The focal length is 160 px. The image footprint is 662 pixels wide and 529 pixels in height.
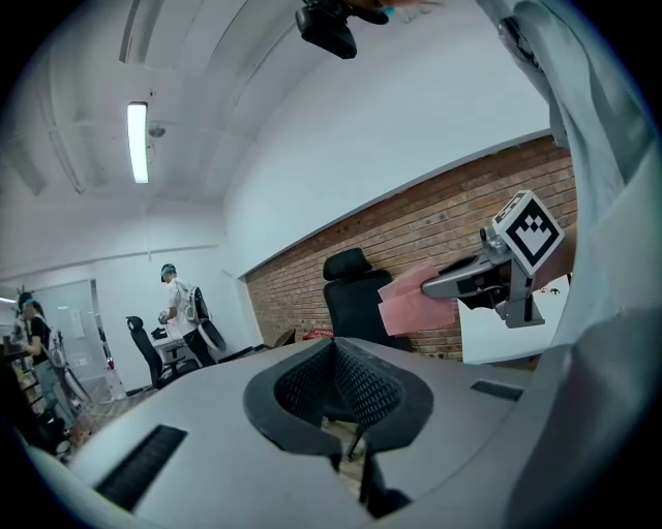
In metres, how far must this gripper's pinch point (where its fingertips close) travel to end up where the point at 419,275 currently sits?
0.172

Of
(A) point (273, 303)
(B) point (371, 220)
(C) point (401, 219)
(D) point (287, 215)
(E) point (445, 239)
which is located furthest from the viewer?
(A) point (273, 303)

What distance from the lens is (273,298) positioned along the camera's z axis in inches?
85.34

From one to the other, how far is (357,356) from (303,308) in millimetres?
1749

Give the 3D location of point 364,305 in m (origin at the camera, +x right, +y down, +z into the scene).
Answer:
(0.245, 0.313, 1.043)

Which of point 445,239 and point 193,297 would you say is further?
point 193,297

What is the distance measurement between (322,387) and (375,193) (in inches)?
39.40

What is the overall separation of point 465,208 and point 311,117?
1.456 m

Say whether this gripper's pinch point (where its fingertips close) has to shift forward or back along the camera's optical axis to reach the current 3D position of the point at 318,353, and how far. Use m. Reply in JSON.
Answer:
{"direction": "back", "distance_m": 0.022}

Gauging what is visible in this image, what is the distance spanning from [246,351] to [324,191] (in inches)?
123.83

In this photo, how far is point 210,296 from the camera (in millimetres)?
2399

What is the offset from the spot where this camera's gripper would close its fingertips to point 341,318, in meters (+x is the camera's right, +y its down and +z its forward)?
(0.085, 0.380, 1.000)

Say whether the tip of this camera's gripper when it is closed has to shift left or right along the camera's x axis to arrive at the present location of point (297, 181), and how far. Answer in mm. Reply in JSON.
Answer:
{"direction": "left", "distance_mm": 304}

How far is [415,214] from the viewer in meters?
0.885

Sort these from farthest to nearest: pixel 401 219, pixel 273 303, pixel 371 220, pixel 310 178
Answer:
pixel 273 303
pixel 310 178
pixel 371 220
pixel 401 219

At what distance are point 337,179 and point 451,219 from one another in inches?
31.54

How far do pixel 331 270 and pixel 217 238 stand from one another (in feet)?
9.198

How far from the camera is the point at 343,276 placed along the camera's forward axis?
1.132 meters

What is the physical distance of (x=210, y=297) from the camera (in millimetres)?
2390

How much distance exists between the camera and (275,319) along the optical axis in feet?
7.323

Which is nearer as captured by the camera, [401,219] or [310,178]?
[401,219]

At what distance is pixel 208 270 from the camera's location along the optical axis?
247.2 centimetres

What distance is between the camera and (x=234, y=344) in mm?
2456

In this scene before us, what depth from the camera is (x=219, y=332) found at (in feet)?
7.688

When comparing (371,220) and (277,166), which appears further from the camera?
(277,166)

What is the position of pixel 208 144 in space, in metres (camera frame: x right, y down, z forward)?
(-1.815, -1.754, 1.649)

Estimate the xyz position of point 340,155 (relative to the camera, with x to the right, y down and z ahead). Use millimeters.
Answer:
(84, -773, 1014)
